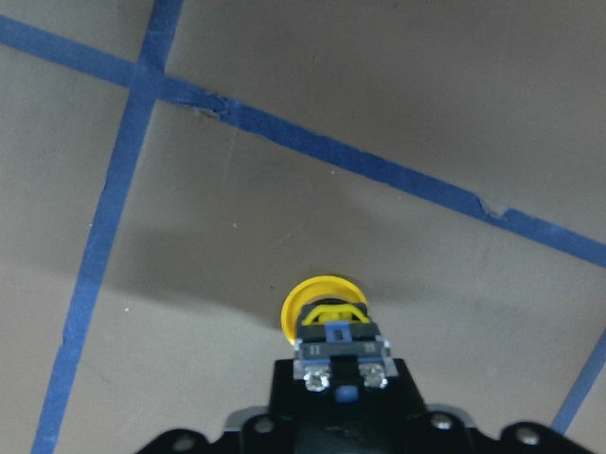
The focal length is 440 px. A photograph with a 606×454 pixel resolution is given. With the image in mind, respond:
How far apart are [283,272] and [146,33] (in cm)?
10.9

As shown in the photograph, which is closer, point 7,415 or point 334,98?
point 334,98

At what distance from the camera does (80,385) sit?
0.197 meters

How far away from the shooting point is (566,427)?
0.222 meters

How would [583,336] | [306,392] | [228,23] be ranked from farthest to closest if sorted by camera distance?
1. [583,336]
2. [228,23]
3. [306,392]

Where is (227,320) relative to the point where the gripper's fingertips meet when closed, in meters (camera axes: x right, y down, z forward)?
(-0.047, -0.017, 0.035)

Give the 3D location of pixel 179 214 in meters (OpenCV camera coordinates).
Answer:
(-0.052, -0.006, 0.183)

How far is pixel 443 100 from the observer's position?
18.0 cm

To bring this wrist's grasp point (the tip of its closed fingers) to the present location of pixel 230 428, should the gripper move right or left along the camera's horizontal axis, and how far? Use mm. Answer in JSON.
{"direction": "left", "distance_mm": 31}

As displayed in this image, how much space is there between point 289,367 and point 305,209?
0.073 m

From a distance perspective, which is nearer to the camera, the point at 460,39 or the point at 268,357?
the point at 460,39

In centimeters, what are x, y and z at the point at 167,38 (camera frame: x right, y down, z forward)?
(-5.3, -7.3, 16.7)

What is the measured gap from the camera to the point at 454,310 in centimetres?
20.2

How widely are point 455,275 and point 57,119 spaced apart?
0.179 meters

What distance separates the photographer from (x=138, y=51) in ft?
0.549

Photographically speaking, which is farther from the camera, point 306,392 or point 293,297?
point 293,297

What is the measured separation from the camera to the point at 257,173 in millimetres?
181

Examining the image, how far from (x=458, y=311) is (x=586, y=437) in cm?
10.4

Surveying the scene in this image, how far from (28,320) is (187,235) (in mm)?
79

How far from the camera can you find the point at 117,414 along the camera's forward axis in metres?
0.202

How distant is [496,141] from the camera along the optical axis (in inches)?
7.30

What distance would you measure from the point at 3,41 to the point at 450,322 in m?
0.217

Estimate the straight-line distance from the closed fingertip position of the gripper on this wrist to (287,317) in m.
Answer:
0.042

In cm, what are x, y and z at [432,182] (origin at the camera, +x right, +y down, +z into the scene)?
(5.4, -2.0, 18.7)

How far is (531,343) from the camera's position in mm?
209

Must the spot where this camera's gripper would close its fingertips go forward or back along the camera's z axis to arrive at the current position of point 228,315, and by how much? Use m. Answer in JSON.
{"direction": "forward", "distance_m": 0.035}

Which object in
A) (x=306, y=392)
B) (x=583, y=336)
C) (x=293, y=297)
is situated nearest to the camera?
(x=306, y=392)
